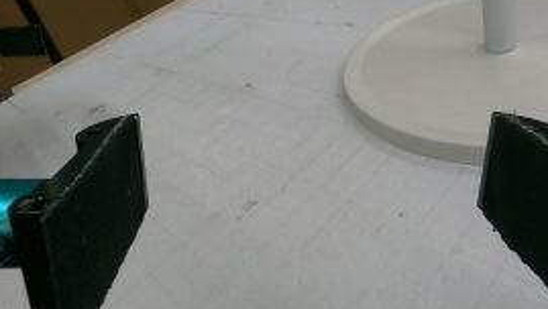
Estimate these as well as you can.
**depth check: the surface at <341, 33> beyond the surface at <432, 200>? (Y/N)**
Y.

**The surface at <33, 45> is how far from the camera? Tell me briefly.**
Roughly 12.9 in.

**How far does the surface at <386, 149> lie from the point of view of this shot? Tell me briefly.**
Estimated at 10.1 in.

**From where this photo was taken, how far away is the surface at <274, 287>? Answer in a sentence.**
The surface at <274, 287> sits about 8.1 in away.

**How far away does the surface at <221, 173> sit from the point where this was shot? Tell me briefly.**
Roughly 11.2 in.

**How far does the camera sit from the surface at <123, 11>? Answer in a sentence.**
Its depth is about 73.2 in.

**Tell me the distance between the surface at <432, 200> and the surface at <221, 173>. Tell me briefly.**
Best guess: 5.1 in.

**I want to know how far the surface at <274, 287> is from the surface at <386, 149>. Answer in a sentence.**
It comes to 4.1 in.

